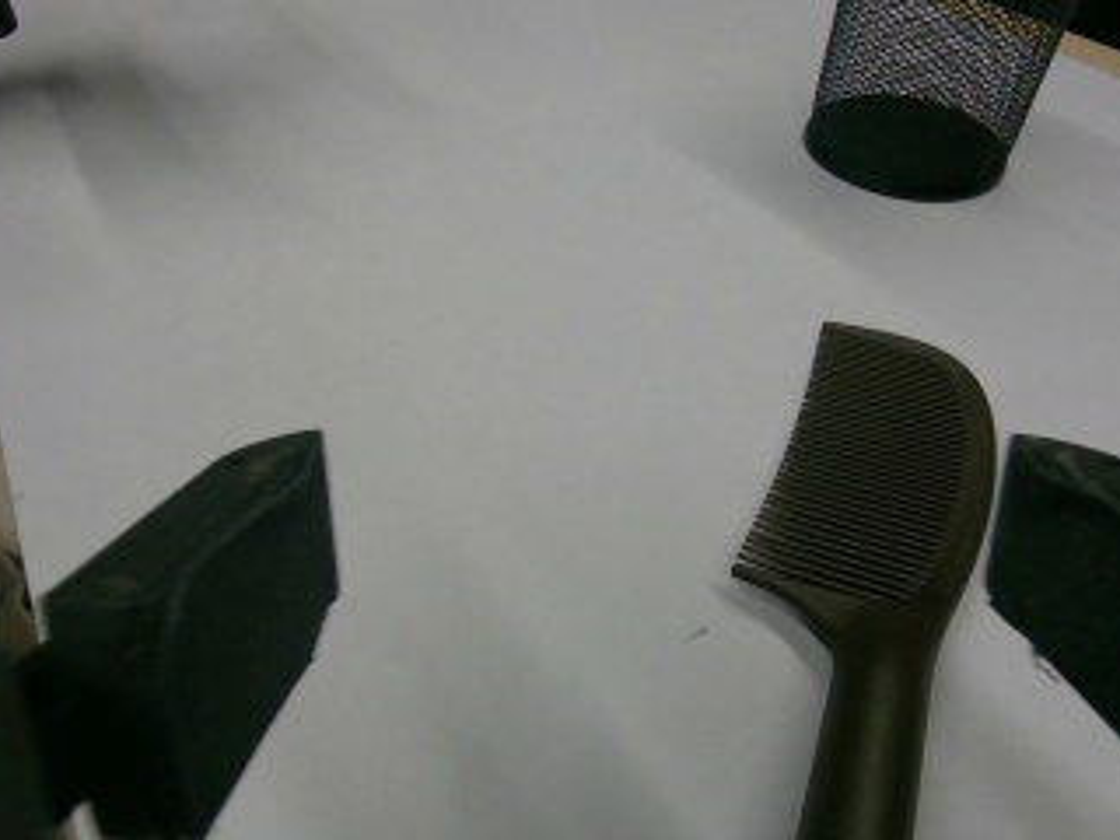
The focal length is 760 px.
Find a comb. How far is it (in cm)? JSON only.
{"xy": [869, 526], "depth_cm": 18.2}
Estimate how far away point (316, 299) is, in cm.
24.5
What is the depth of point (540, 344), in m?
0.234
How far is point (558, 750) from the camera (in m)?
0.152
